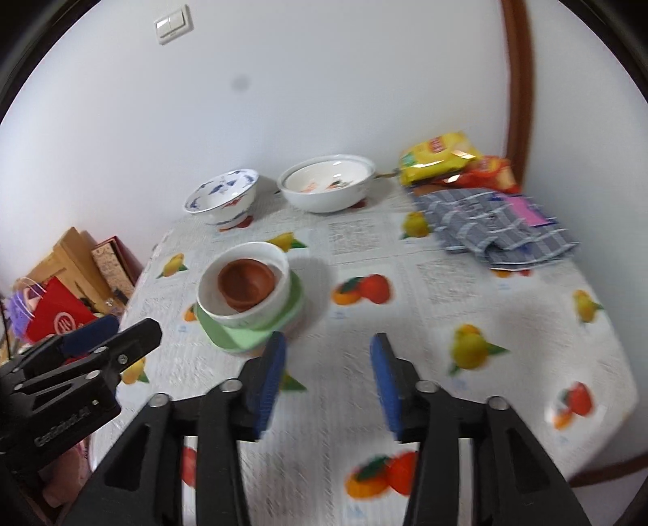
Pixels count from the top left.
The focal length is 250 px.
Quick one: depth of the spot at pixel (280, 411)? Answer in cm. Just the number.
24.1
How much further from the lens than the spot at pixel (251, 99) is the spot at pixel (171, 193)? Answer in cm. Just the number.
13.2
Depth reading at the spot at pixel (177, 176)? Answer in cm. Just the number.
53.9
